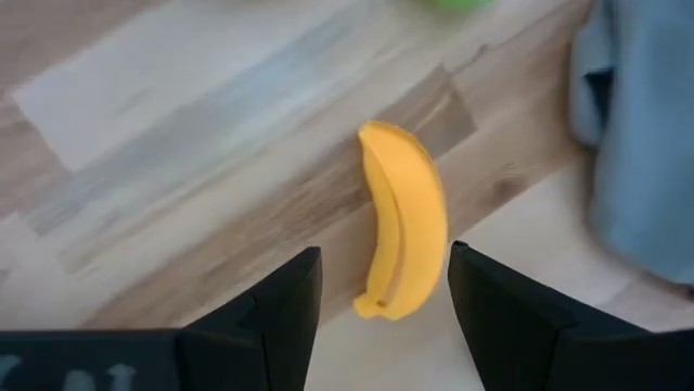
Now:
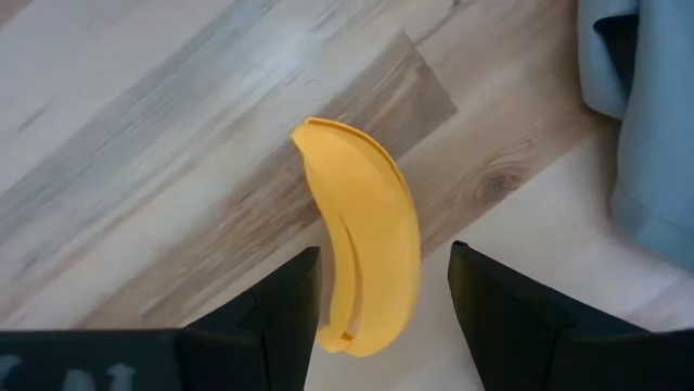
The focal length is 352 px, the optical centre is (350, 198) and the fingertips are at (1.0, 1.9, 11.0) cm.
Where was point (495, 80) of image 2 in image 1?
[507, 109]
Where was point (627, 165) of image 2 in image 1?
[603, 185]
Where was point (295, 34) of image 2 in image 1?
[360, 57]
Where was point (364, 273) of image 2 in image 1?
[408, 245]
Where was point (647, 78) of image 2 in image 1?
[621, 121]
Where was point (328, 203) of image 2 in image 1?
[383, 188]
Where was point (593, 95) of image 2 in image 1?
[578, 128]
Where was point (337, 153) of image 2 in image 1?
[395, 150]
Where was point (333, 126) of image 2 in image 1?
[390, 129]
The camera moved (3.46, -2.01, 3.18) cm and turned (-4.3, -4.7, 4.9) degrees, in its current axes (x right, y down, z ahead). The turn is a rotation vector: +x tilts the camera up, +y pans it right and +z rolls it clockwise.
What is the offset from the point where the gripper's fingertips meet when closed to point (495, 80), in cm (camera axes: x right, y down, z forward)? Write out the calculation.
Match in image 1: (507, 109)
Lens distortion: small
Corrected for the turn = (507, 109) rotated by (4.3, 4.7, -4.9) degrees = (537, 61)
Parallax in x = 537 − 495 = 42 px
Pixels from centre = 537 − 350 = 187 px
Depth = (focal length × move right − pixels from centre × move ahead) ÷ parallax = (352 × 3.46 − 187 × 3.18) ÷ 42 = (1217.92 − 594.66) ÷ 42 = 623.26 ÷ 42 = 14.8 cm
Right of the camera = (x − centre x) × depth ÷ focal length = (495 − 350) × 14.8 ÷ 352 = 6.1 cm
Down from the camera = (y − centre y) × depth ÷ focal length = (80 − 198) × 14.8 ÷ 352 = -5.0 cm
Offset = (right, down, depth) − fingertips = (6.1, -5.0, 14.8) − (1.0, 1.9, 11.0) = (5.1, -6.9, 3.8) cm
Would the fingertips close on that exact spot? no
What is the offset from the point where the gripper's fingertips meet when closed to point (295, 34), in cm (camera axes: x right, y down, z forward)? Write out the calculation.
Match in image 1: (360, 57)
Lens distortion: small
Corrected for the turn = (360, 57) rotated by (4.3, 4.7, -4.9) degrees = (376, 23)
Parallax in x = 376 − 295 = 81 px
Pixels from centre = 376 − 350 = 26 px
Depth = (focal length × move right − pixels from centre × move ahead) ÷ parallax = (352 × 3.46 − 26 × 3.18) ÷ 81 = (1217.92 − 82.68) ÷ 81 = 1135.24 ÷ 81 = 14.0 cm
Right of the camera = (x − centre x) × depth ÷ focal length = (295 − 350) × 14.0 ÷ 352 = -2.2 cm
Down from the camera = (y − centre y) × depth ÷ focal length = (34 − 198) × 14.0 ÷ 352 = -6.5 cm
Offset = (right, down, depth) − fingertips = (-2.2, -6.5, 14.0) − (1.0, 1.9, 11.0) = (-3.2, -8.4, 3.0) cm
Would the fingertips close on that exact spot? no
